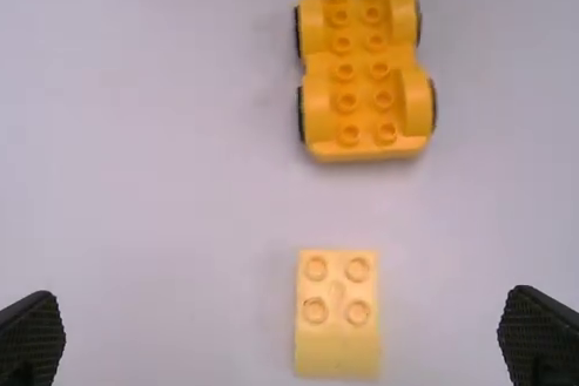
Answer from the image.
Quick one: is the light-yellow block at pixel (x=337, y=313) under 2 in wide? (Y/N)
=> Y
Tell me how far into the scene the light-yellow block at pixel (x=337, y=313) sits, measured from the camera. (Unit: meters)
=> Approx. 0.173 m
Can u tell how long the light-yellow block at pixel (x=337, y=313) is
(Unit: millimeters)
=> Approx. 48 mm
